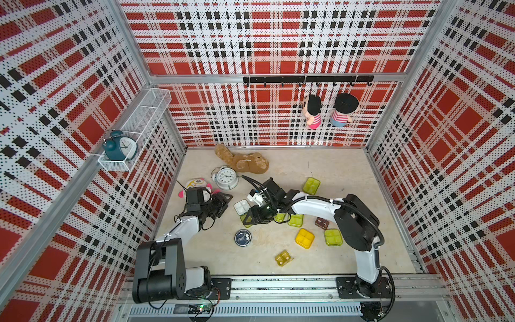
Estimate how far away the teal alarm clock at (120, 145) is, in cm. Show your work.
Opposite edges: (120, 130), (120, 160)
Actual span ~ 10.2 cm
Apparent span = 160 - 130 = 30 px
Focal length ~ 200 px
Depth = focal length * actual span / apparent span = 200 * 10.2 / 30 = 68.0 cm
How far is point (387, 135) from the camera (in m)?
1.108
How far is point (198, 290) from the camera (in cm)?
69.0
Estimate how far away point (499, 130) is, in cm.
57.0
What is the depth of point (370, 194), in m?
1.039
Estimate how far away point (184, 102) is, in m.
1.030
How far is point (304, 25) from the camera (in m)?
0.766
